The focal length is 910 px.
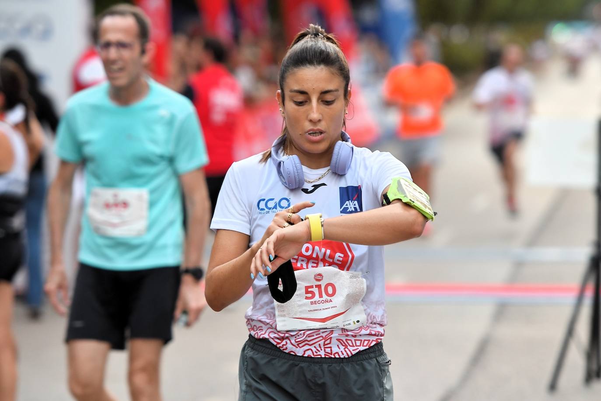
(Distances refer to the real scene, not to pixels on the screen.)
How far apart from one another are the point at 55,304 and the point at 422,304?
4096mm

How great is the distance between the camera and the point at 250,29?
21.8 m

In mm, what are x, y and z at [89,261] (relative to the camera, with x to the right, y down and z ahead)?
(-935, 270, 4020)

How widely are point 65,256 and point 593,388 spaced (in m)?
4.36

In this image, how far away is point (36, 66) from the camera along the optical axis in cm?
750

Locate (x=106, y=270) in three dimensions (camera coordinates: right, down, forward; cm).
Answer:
(-85, 31, 398)

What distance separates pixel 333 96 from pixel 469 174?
13.6 metres

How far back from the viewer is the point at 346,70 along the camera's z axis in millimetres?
2627

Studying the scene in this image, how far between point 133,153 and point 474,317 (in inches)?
156

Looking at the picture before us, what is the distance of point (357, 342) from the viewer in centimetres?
267

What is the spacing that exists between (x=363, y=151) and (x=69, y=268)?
532cm

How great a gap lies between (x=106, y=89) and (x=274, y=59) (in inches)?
554

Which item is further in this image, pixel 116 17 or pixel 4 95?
pixel 4 95

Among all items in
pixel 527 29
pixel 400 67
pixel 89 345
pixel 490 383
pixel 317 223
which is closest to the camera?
pixel 317 223

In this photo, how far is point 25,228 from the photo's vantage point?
23.6ft

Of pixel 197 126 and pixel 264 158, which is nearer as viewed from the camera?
pixel 264 158

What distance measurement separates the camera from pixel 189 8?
25.8 meters

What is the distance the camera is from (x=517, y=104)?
11.7m

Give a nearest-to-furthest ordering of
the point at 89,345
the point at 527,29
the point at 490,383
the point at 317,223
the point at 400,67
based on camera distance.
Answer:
the point at 317,223
the point at 89,345
the point at 490,383
the point at 400,67
the point at 527,29

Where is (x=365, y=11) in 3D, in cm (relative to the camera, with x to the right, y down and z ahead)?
(207, -600, 2892)

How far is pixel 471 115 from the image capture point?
90.0ft

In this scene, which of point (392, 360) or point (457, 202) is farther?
point (457, 202)

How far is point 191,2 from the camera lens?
83.8ft
